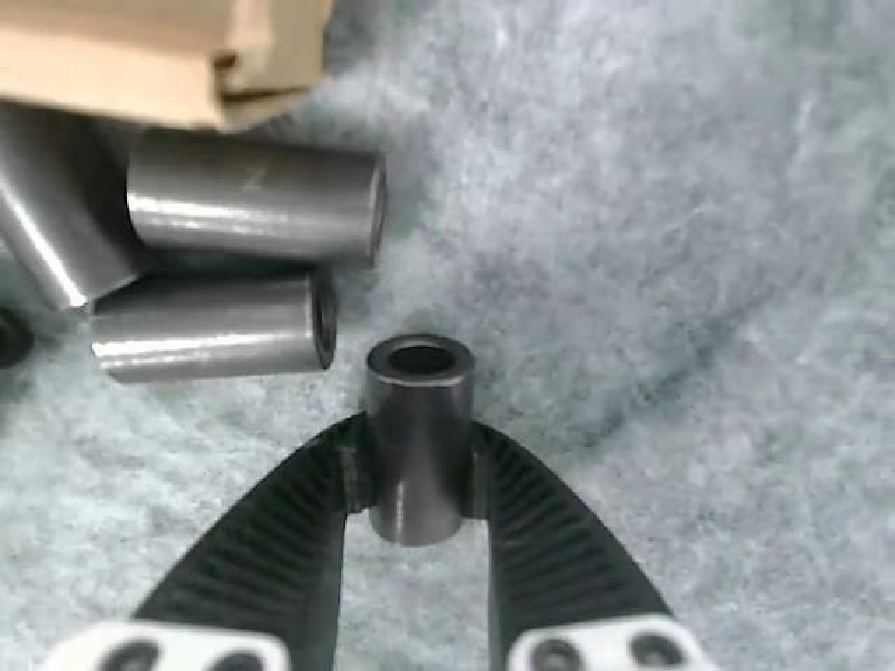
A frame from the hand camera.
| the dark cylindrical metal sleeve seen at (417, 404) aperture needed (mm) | 17 |
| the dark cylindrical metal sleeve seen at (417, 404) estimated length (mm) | 38 |
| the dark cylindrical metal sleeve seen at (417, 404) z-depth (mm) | 99 |
